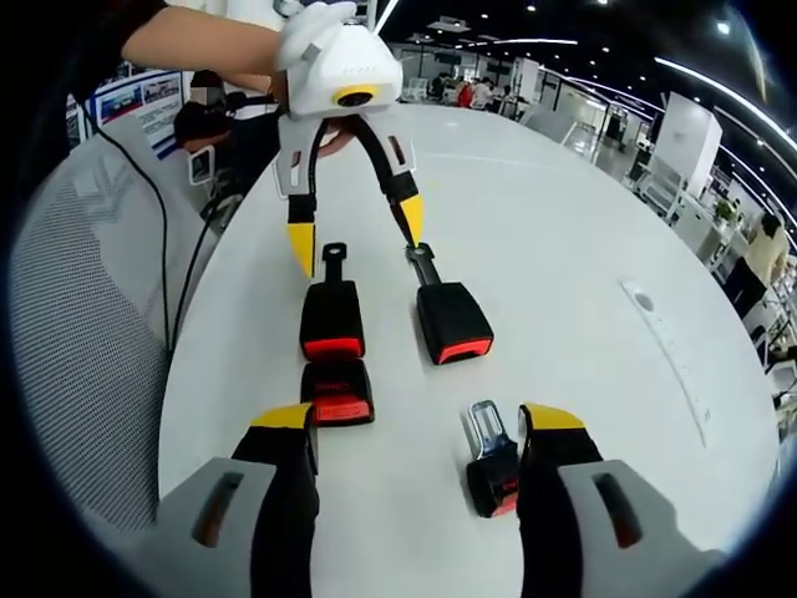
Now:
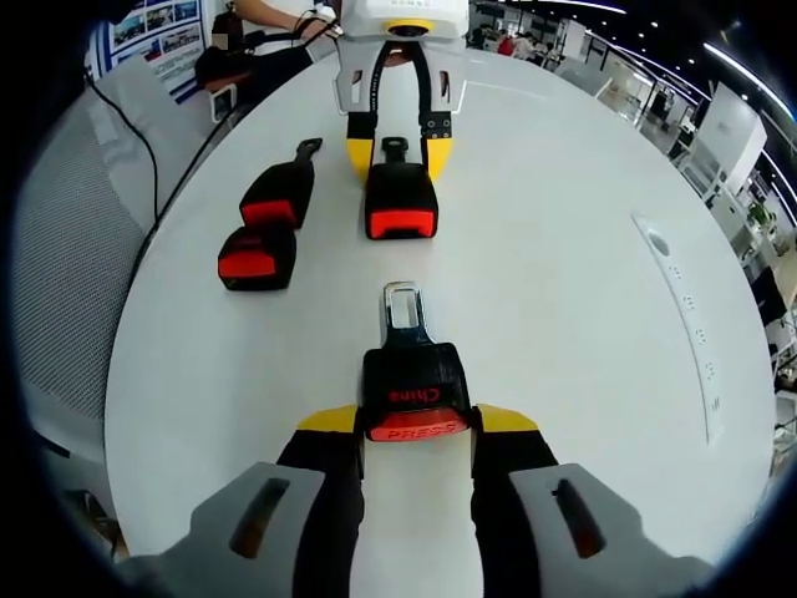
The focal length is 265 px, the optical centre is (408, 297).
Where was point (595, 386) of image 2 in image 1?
[613, 437]
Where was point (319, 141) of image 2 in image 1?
[343, 246]
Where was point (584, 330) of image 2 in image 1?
[600, 399]
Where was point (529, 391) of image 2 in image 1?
hidden
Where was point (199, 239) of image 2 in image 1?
[243, 364]
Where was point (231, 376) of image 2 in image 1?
[340, 505]
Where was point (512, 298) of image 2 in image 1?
[549, 391]
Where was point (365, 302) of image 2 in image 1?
[446, 421]
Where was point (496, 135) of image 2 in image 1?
[498, 224]
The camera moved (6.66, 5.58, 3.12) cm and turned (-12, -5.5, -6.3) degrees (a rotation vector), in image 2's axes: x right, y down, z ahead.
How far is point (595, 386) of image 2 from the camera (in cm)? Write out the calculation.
Same point in image 1: (613, 437)
Lens distortion: too large to triangulate
Estimated depth ≈ 14.3 cm
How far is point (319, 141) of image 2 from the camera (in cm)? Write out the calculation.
Same point in image 1: (343, 246)
Lens distortion: too large to triangulate
Estimated depth ≈ 26.1 cm
